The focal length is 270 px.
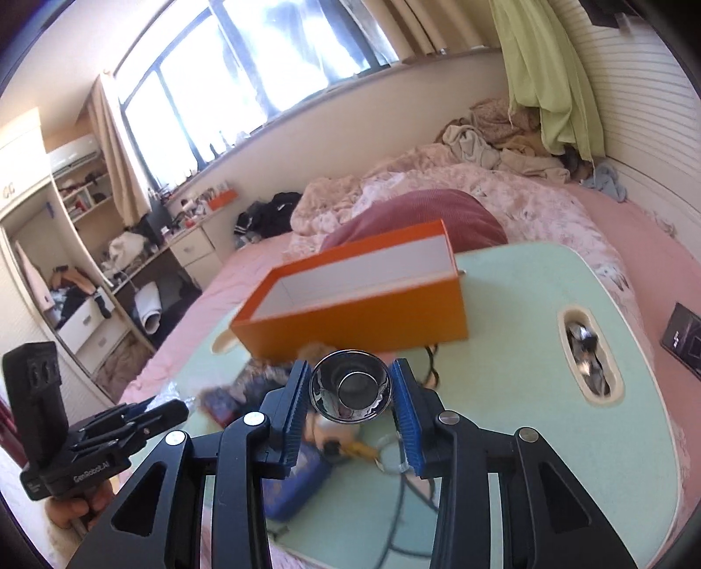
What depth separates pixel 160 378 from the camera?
705 mm

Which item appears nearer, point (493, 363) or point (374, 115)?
point (493, 363)

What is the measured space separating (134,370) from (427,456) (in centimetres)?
190.4

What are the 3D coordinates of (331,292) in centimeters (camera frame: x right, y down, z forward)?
(-2.4, -0.5, 36.1)

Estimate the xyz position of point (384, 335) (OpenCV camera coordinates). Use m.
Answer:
(0.031, 0.034, 0.234)

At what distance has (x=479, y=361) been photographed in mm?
194

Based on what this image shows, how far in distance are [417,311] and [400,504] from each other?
147mm

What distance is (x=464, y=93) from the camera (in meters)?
0.836

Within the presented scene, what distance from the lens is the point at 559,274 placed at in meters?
0.217

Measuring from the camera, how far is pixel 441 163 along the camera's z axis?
923 mm

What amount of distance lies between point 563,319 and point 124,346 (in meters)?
2.045

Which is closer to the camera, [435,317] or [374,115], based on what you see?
[435,317]

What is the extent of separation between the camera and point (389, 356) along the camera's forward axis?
9.47 inches

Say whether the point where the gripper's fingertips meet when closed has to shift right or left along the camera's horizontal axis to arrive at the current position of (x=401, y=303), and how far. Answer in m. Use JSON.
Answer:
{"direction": "right", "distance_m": 0.041}

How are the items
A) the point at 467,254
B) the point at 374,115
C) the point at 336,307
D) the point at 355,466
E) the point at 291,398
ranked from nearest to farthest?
the point at 291,398, the point at 355,466, the point at 336,307, the point at 467,254, the point at 374,115

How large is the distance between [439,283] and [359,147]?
4.015 feet

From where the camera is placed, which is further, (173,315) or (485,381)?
(173,315)

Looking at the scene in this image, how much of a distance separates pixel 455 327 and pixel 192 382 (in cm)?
37.6

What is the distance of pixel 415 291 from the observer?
0.677ft

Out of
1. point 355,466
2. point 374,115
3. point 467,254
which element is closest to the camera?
point 355,466

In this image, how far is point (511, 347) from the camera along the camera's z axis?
0.187 meters

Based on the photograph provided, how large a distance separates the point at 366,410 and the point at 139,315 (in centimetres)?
188.0

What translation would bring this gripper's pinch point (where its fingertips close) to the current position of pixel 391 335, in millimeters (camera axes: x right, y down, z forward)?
(35, -2, 103)

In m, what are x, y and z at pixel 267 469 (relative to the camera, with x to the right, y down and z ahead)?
(-0.023, 0.048, 0.061)

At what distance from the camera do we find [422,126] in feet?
3.376

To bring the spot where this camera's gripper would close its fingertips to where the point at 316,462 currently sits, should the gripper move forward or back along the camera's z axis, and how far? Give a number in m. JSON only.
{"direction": "forward", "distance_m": 0.037}

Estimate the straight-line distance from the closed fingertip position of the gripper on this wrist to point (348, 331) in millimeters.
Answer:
112
